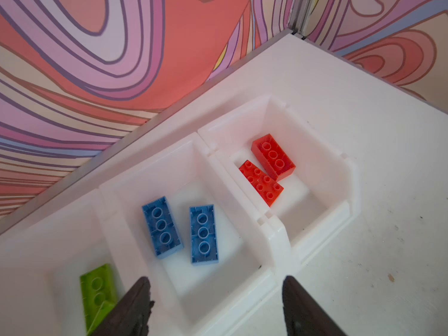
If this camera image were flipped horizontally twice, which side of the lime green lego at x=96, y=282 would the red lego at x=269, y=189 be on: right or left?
right

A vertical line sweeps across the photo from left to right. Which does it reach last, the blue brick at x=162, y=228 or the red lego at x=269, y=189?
the red lego

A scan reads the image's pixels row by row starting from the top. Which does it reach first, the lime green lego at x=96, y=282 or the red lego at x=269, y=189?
the red lego

